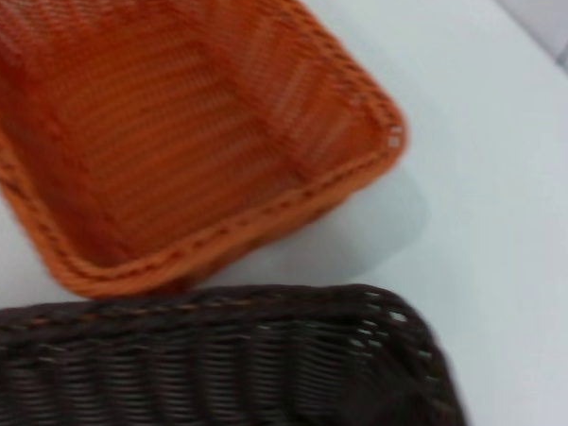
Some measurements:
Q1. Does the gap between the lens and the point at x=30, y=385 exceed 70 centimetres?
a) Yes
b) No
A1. b) No

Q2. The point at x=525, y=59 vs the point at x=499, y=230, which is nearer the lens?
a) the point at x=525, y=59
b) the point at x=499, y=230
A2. b) the point at x=499, y=230

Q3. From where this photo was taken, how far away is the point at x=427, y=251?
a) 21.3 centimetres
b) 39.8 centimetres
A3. b) 39.8 centimetres

